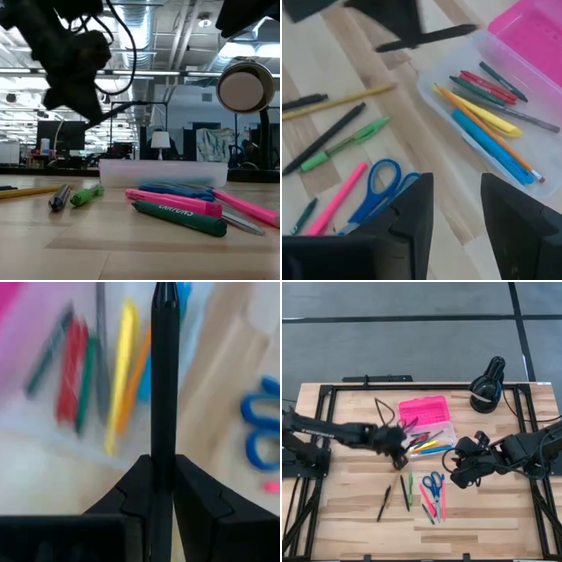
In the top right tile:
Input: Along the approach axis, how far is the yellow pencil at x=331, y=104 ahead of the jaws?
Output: Roughly 266 mm
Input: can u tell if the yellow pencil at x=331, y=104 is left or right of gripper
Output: Left
